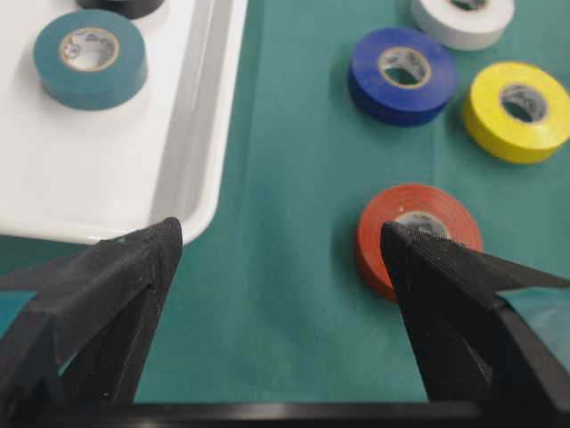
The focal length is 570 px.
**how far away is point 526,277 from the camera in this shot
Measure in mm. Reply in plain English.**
It's roughly 111 mm from the lens.

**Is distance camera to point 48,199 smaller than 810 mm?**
Yes.

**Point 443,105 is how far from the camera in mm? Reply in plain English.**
Approximately 385 mm.

